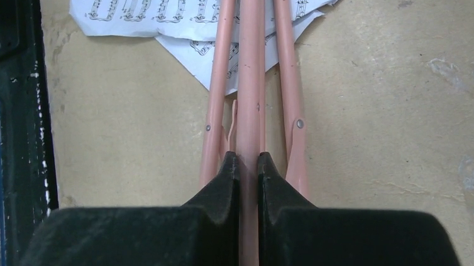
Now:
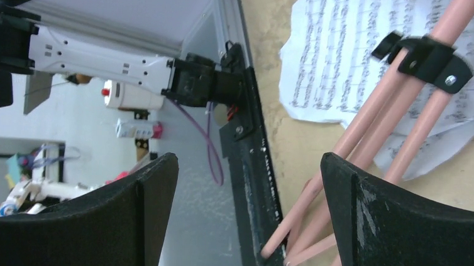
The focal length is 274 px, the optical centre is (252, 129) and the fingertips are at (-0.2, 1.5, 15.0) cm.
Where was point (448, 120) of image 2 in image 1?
[272, 21]
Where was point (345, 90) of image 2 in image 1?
out of view
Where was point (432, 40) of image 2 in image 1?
out of view
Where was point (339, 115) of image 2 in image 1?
[155, 26]
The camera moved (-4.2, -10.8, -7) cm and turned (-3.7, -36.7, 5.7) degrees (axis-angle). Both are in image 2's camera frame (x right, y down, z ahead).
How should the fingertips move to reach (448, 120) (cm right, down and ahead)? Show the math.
Same point in image 1: (272, 21)
Lens distortion: small
Without the rotation = (272, 21) rotated by (3.7, 36.7, -5.7) degrees = (475, -50)
Disparity in y = -50 - 120 = -170 px
Pixels from centre = -50 - 129 = -179 px
Depth = (focal length × move down - pixels from centre × move ahead) / disparity = (274 × (-10.8) - (-179) × (-7)) / (-170) = (-2959.2 - 1253) / (-170) = -4212.2 / (-170) = 24.8 cm
Right of the camera ≈ 18.0 cm
Down from the camera ≈ -0.8 cm
From the fingertips = (right, down, depth) - fingertips = (18.0, -0.8, 24.8) - (-0.2, 1.5, 15.0) = (18.2, -2.3, 9.8) cm
Between the fingers? no
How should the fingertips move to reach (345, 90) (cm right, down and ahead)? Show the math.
Same point in image 1: out of view, so can't triangulate
Depth ≈ 35.5 cm
Right of the camera = (x - centre x) × depth / focal length = (345 - 252) × 35.5 / 274 = 12.0 cm
Down from the camera = (y - centre y) × depth / focal length = (90 - 129) × 35.5 / 274 = -5.1 cm
From the fingertips = (right, down, depth) - fingertips = (12.0, -5.1, 35.5) - (-0.2, 1.5, 15.0) = (12.2, -6.6, 20.5) cm
Between the fingers? no
